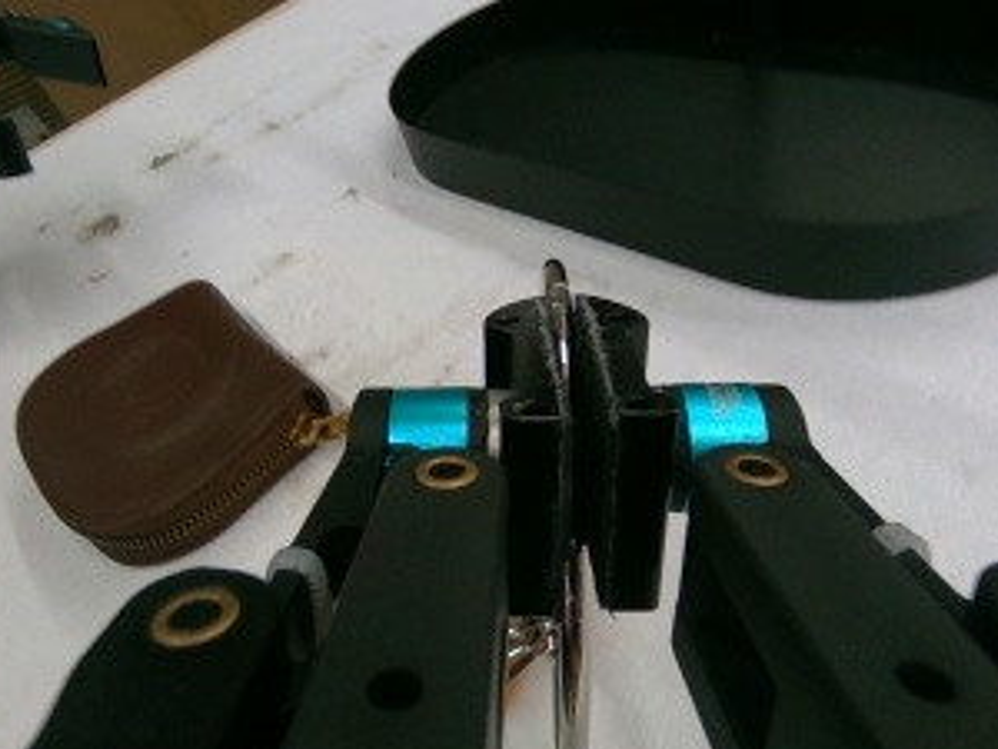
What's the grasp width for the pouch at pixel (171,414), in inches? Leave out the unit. 3.2
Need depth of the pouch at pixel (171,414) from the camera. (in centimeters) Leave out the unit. 23.0
